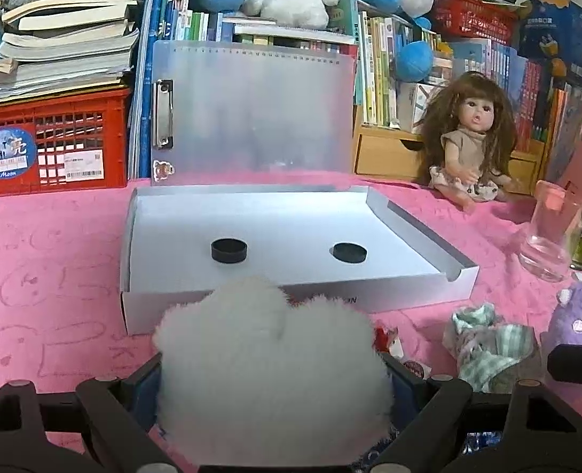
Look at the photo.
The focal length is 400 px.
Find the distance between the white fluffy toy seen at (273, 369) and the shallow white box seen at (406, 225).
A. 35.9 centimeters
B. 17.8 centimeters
A.
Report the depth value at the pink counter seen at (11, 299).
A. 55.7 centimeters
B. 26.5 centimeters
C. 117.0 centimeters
B.
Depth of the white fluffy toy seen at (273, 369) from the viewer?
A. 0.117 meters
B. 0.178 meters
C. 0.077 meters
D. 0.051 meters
A.
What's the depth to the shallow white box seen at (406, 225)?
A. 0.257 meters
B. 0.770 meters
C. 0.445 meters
C.
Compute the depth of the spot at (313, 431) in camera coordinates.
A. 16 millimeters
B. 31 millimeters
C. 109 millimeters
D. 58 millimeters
C.
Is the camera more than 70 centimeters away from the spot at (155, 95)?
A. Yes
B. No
B.
